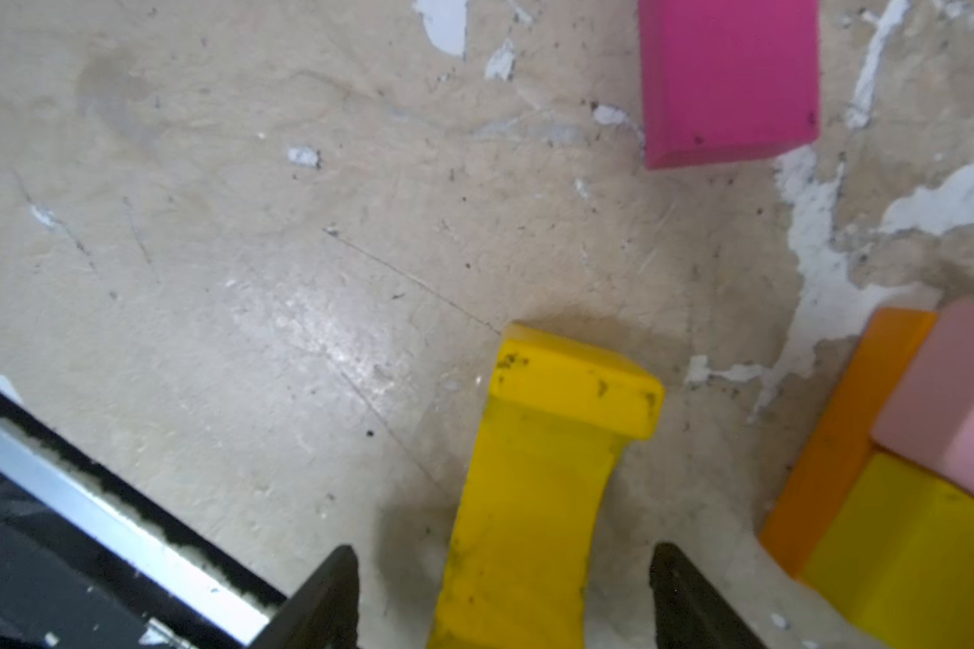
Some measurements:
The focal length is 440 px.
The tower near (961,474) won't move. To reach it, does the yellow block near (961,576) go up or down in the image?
up
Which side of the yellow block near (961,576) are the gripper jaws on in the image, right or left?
left
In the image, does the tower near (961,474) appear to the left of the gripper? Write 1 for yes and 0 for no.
0
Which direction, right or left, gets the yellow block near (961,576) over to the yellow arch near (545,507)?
left
